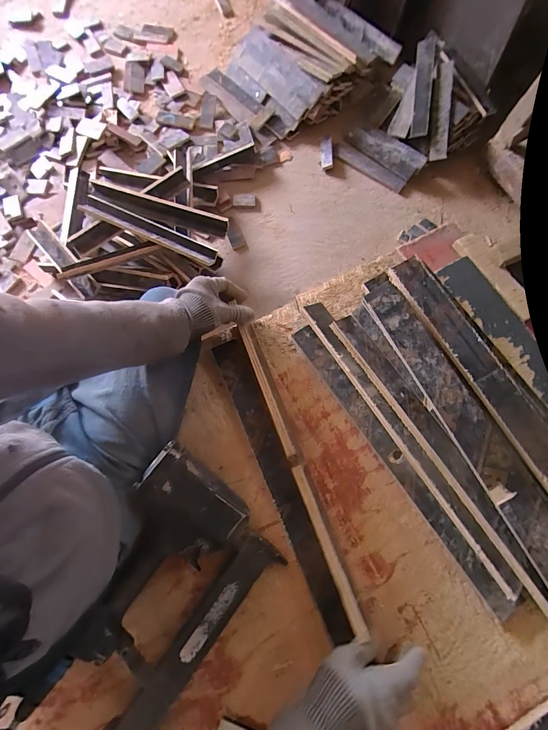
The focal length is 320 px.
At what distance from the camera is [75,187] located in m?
1.31

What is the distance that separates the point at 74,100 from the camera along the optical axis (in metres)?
1.41

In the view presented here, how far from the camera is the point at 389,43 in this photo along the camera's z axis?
136.4 cm

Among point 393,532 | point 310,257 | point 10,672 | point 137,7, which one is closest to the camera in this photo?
point 10,672

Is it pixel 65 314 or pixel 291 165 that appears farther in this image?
pixel 291 165

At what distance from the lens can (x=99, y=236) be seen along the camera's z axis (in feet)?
4.04

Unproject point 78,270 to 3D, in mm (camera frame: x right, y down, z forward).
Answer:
(-708, -344, 1165)

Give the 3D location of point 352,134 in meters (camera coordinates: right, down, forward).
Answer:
(0.353, -1.037, 1.447)

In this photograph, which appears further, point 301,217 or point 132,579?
point 301,217

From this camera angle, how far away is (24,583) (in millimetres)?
294

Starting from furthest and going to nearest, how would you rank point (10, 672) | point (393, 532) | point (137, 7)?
point (137, 7)
point (393, 532)
point (10, 672)

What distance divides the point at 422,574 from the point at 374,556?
0.07 metres

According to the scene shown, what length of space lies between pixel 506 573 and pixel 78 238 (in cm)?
151.8

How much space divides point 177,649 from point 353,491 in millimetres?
315

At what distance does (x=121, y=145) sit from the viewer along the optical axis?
1.43 m

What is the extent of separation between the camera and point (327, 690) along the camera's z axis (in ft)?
1.14

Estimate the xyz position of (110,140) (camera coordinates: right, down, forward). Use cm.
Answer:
(-72.3, -99.0, 141.8)

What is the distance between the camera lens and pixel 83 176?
1293 millimetres

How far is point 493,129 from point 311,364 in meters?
1.48

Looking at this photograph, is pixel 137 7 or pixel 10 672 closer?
pixel 10 672

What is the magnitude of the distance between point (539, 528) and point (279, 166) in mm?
1551

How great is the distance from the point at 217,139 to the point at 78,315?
1499mm

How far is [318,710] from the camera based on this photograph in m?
0.33
